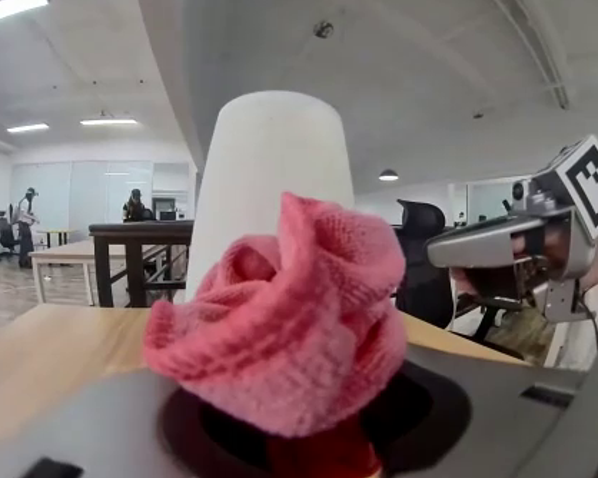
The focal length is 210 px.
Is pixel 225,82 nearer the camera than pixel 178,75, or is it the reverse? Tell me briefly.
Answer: Between pixel 178,75 and pixel 225,82, the nearer to the camera turns out to be pixel 178,75.
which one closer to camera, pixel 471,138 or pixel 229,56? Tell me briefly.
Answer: Of pixel 229,56 and pixel 471,138, the one nearer the lens is pixel 229,56.
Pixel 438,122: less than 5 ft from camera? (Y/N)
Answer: N
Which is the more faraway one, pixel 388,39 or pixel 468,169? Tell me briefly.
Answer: Of pixel 388,39 and pixel 468,169, the camera is farther from pixel 468,169.
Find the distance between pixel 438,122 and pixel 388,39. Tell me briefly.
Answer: The distance separating pixel 438,122 and pixel 388,39 is roughly 8.0 ft.
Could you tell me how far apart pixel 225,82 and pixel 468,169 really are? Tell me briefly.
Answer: Measured point to point, pixel 225,82 and pixel 468,169 are 17.4 ft apart.
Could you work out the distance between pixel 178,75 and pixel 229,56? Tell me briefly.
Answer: Straight-line distance, pixel 178,75 to pixel 229,56: 5.9 ft.
